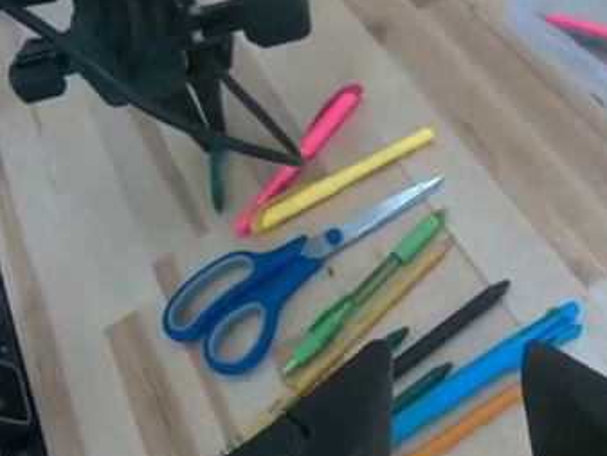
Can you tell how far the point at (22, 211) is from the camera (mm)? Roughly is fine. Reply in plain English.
475mm.
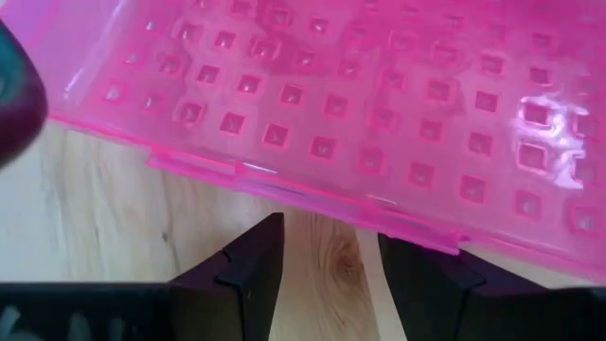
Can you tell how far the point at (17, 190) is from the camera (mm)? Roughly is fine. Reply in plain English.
139mm.
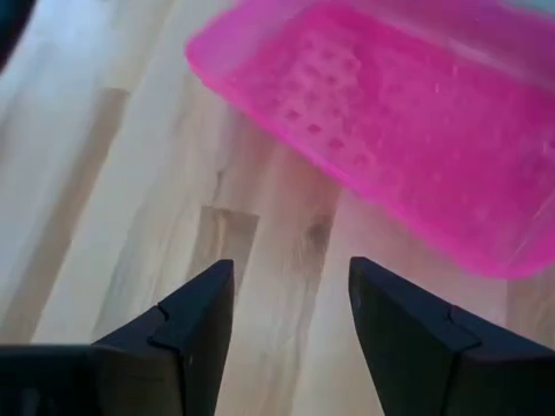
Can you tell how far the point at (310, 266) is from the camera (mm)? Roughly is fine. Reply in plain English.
211mm.
